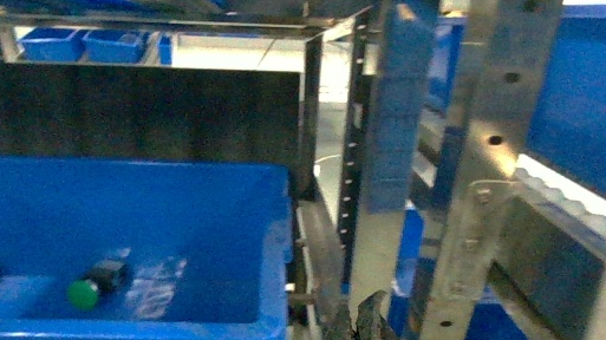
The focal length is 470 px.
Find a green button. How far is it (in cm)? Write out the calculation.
Position in the image: (83, 291)
Opposite edges: (67, 295), (98, 295)
Apparent span = 98 - 67 = 31 px
Actual span ~ 3.6 cm
Depth = focal length * actual span / apparent span = 470 * 3.6 / 31 = 54.6 cm
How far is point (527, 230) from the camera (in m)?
0.37
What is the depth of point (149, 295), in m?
0.59
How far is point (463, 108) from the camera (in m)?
0.36
